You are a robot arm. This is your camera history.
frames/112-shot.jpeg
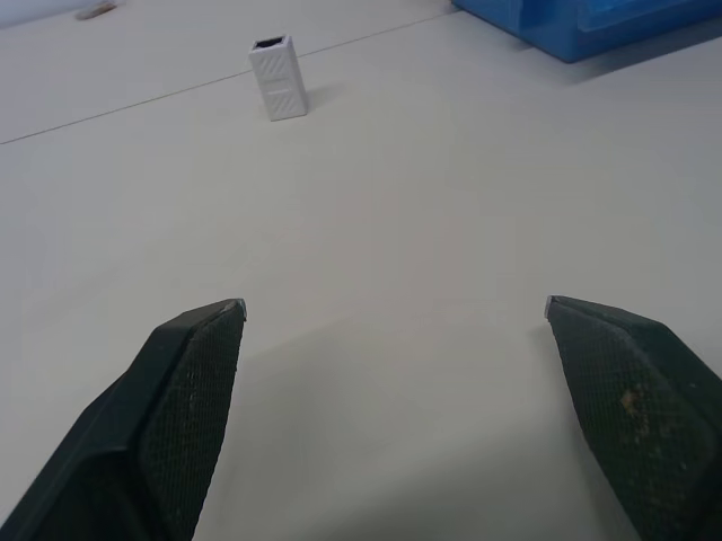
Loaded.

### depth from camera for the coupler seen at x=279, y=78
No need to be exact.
The coupler seen at x=279, y=78 has a depth from the camera of 8 in.

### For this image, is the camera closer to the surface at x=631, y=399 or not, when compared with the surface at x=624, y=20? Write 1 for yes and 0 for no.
1

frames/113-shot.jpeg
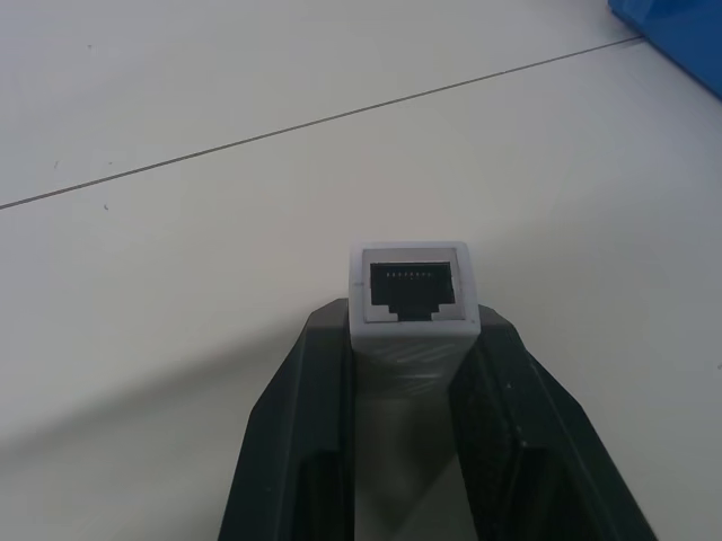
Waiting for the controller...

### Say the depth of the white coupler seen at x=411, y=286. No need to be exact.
The distance from the camera to the white coupler seen at x=411, y=286 is 3 in.

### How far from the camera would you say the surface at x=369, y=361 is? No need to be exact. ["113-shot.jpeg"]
The distance between the camera and the surface at x=369, y=361 comes out to 3 in.

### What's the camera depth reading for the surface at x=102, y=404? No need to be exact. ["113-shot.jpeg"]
Measured from the camera, the surface at x=102, y=404 is 4 in away.

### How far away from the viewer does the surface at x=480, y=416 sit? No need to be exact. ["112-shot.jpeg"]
Seen from the camera, the surface at x=480, y=416 lies at a depth of 4 in.

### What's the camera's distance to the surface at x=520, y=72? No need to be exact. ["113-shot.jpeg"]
The distance from the camera to the surface at x=520, y=72 is 6 in.

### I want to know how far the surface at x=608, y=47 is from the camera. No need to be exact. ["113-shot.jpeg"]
The surface at x=608, y=47 appears at a camera distance of 7 in.

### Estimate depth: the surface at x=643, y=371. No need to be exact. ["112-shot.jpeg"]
From where the picture was taken, the surface at x=643, y=371 is about 3 in away.

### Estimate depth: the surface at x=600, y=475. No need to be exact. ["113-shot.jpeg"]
The depth of the surface at x=600, y=475 is 2 in.

